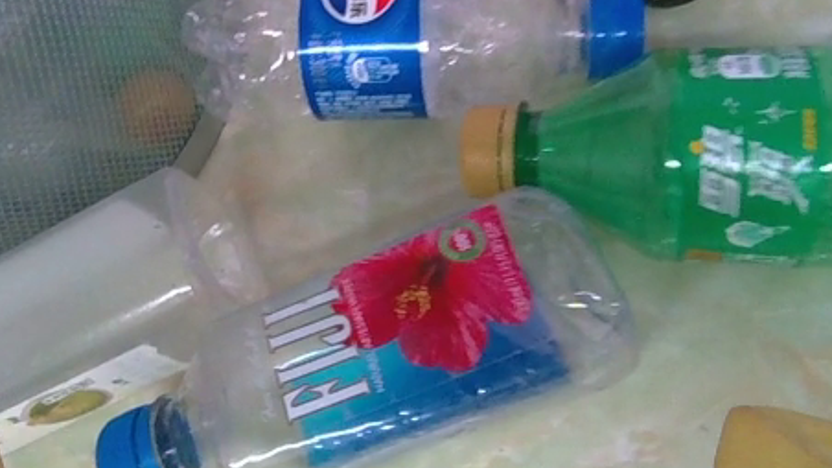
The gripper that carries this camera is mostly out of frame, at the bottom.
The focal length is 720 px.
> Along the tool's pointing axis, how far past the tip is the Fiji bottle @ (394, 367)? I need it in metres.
Roughly 0.083 metres
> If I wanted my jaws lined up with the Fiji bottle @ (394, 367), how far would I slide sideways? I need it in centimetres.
Right: 1.2 centimetres
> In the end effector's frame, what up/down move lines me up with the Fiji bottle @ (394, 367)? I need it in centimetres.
Down: 5.5 centimetres
